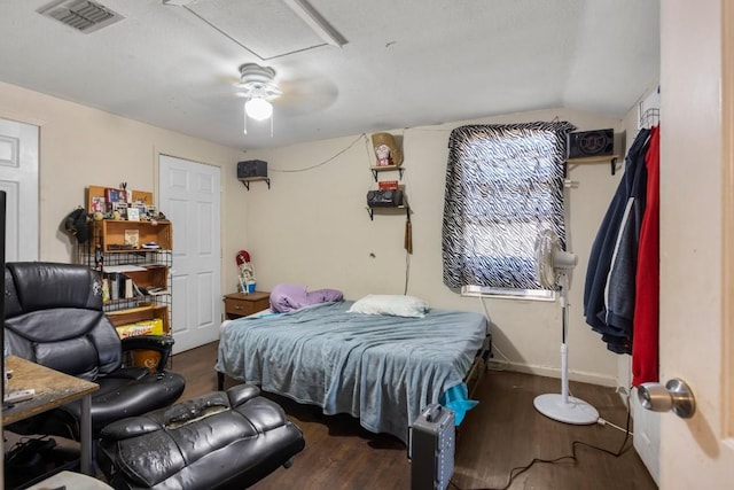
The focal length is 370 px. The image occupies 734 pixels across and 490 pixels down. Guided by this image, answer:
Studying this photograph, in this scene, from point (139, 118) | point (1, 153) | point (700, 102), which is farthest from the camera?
point (139, 118)

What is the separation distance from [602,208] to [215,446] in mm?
3191

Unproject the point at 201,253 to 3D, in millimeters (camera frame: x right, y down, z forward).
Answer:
(-1870, 91, 4133)

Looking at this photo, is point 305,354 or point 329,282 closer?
point 305,354

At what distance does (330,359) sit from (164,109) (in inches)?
103

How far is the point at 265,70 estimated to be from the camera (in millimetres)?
2406

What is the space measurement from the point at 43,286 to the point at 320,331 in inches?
65.1

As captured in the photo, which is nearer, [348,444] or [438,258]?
[348,444]

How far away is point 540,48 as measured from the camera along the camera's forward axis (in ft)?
7.02

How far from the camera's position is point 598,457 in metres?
2.04

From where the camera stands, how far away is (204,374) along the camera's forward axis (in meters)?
3.28

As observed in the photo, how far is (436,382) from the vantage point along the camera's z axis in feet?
6.58

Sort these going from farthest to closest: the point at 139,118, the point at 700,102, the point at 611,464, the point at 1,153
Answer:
the point at 139,118
the point at 1,153
the point at 611,464
the point at 700,102

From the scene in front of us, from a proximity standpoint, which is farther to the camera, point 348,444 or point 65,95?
point 65,95

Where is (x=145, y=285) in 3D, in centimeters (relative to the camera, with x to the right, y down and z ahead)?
(-215, 39, 354)

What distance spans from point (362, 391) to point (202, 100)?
2.56 metres

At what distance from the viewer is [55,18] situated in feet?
6.12

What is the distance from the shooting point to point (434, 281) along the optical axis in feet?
12.0

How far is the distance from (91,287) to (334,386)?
164cm

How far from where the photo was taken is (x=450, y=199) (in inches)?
137

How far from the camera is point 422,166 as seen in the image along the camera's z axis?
369cm

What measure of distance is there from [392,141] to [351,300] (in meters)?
1.73

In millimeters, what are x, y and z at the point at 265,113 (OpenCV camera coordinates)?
(-720, -936, 2598)
